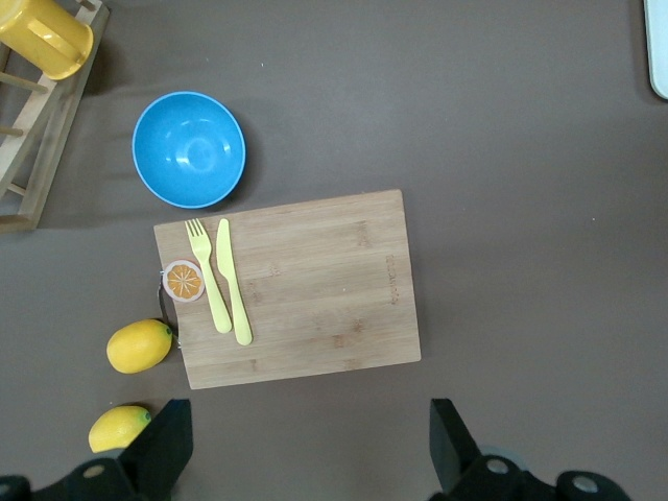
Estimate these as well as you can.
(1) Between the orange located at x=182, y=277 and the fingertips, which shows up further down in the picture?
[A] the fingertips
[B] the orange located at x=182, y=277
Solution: A
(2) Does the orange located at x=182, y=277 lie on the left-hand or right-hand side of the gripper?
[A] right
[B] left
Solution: B
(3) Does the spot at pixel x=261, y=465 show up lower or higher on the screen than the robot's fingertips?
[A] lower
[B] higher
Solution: A
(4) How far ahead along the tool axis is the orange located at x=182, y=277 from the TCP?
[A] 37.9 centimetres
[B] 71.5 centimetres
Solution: A
